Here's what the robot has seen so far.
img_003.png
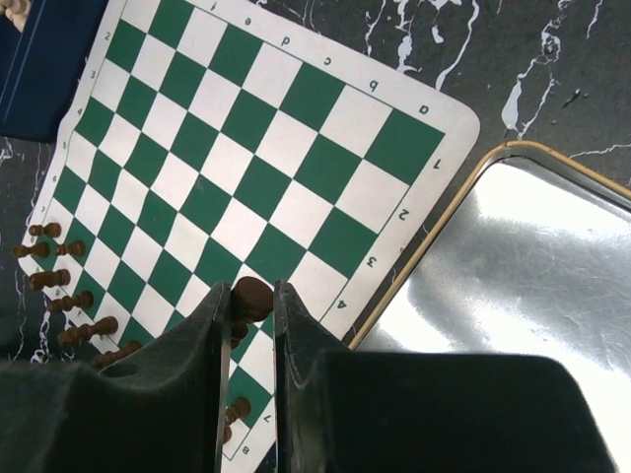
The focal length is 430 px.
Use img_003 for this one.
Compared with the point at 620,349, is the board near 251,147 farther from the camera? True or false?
true
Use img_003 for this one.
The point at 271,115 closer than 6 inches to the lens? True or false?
false
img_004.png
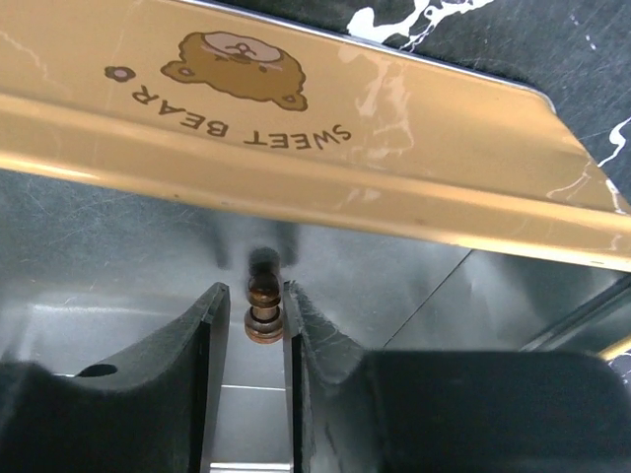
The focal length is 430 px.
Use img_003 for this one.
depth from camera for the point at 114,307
about 15.0 inches
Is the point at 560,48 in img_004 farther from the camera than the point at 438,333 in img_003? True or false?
false
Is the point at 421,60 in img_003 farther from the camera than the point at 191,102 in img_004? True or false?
true
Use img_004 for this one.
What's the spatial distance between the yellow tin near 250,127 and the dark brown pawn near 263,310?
about 3.7 inches
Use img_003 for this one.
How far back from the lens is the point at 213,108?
about 13.0 inches
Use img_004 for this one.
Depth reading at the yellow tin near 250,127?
about 2.6 inches
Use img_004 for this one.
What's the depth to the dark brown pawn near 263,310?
about 5.9 inches
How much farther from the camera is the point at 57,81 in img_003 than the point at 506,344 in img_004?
9.5 inches
